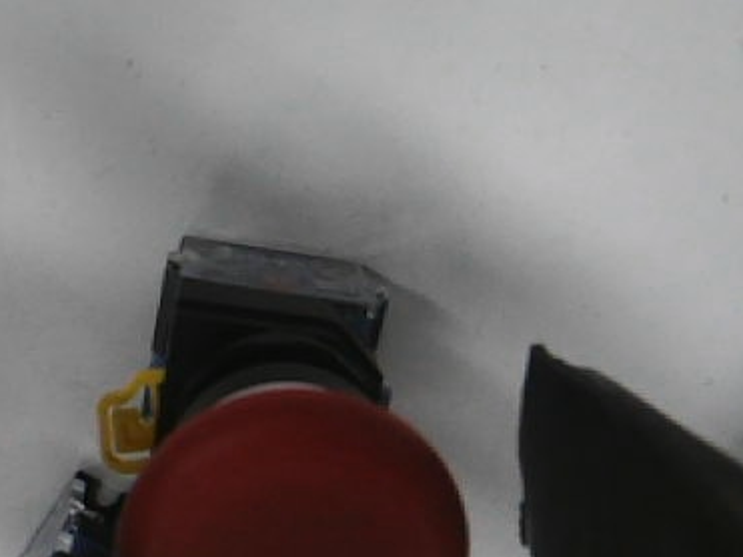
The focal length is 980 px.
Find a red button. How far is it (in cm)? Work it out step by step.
Pixel: (295, 523)
Opposite edges: (119, 550), (467, 550)
Span in pixels = 467 − 119 = 348 px
True span ≈ 3.8 cm
Distance from the camera = focal length × true span ÷ span in pixels = 980 × 3.8 ÷ 348 = 10.7 cm
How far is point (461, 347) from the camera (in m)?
0.182
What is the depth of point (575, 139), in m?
0.175
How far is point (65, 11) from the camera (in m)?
0.165
